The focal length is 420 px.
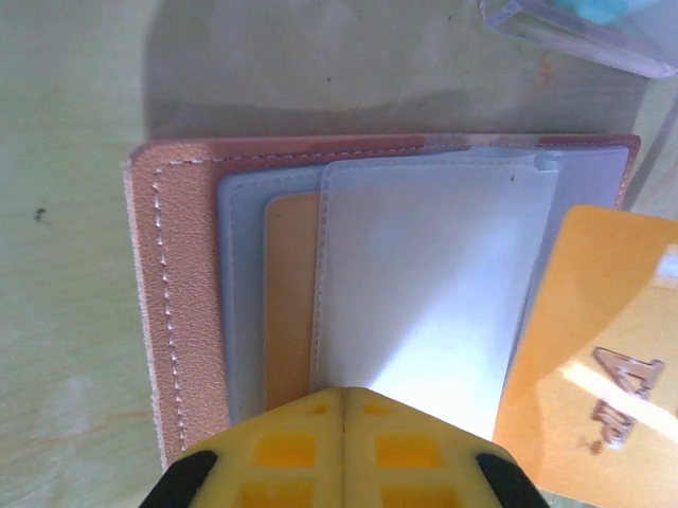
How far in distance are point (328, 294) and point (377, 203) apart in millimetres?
21

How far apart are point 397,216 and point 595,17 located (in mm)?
79

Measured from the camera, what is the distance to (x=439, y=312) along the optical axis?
0.347 feet

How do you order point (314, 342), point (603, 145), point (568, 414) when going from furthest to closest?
point (603, 145) > point (568, 414) > point (314, 342)

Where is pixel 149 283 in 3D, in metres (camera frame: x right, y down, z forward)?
(-0.030, 0.005, 0.067)

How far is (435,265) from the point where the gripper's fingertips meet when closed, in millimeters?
35

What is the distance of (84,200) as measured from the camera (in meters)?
0.060

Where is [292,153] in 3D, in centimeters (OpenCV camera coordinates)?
(-0.8, -1.7, 7.3)

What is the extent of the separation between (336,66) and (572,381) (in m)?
0.096

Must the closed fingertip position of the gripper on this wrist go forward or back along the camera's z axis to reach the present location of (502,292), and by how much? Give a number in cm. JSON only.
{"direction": "forward", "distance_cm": 2.7}

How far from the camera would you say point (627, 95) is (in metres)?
0.141

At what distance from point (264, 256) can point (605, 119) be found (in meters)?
0.129

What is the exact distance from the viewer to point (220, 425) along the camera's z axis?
0.269ft

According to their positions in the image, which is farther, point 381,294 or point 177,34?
point 381,294

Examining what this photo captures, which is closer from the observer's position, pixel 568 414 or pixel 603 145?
pixel 568 414

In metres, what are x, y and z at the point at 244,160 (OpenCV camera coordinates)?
(-0.016, -0.015, 0.068)

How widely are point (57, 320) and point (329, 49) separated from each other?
0.209ft

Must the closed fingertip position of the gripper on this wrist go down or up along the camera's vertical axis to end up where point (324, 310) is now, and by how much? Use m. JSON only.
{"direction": "up", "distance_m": 0.018}

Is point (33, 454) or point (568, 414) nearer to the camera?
point (33, 454)

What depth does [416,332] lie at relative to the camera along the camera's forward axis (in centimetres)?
10.3

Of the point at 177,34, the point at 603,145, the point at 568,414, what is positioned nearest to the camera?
the point at 177,34

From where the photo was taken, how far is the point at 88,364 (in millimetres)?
68

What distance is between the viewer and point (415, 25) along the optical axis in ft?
0.273

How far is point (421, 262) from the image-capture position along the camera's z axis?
97 millimetres

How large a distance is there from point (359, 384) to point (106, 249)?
0.061 m

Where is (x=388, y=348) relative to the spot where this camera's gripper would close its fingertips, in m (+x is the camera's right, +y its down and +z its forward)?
(0.011, -0.007, 0.004)

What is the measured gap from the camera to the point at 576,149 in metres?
0.122
